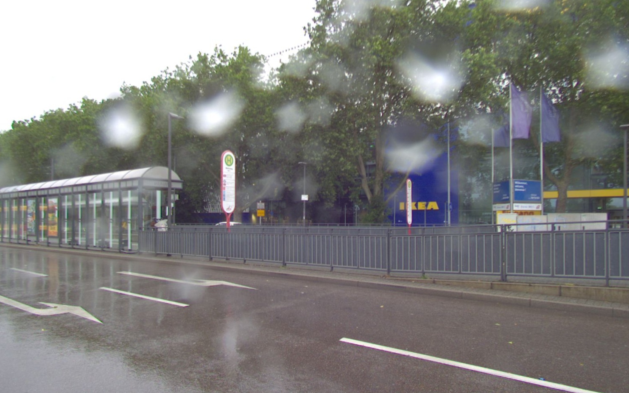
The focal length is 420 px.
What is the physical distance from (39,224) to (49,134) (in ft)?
143

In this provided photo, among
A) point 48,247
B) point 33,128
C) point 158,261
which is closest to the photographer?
point 158,261

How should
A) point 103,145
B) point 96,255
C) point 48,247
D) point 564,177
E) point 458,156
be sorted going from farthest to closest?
point 103,145
point 458,156
point 564,177
point 48,247
point 96,255

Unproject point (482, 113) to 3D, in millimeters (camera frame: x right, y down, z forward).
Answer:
(10918, -5236, 28512)

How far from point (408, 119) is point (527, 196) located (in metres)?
10.3

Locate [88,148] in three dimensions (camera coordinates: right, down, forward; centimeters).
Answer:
(-2879, -598, 5222)

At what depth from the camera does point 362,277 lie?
8726 mm

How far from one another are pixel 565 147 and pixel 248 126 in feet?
92.8

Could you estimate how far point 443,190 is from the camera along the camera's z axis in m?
58.7

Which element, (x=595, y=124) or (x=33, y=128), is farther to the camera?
(x=33, y=128)

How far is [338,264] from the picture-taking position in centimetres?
939

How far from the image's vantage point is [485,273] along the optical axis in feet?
24.7

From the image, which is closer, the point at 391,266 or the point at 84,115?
the point at 391,266

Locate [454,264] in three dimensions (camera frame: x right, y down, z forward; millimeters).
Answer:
(2527, 1210, 7826)

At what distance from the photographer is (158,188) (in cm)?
1516

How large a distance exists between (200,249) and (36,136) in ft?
198

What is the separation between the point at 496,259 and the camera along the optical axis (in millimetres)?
7412

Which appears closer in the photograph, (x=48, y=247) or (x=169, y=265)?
(x=169, y=265)

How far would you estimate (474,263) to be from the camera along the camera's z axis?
7.64 m

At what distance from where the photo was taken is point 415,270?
8.26 meters

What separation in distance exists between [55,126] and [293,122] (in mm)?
40788

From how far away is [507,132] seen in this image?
33.3 m

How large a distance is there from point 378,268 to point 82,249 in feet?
45.6
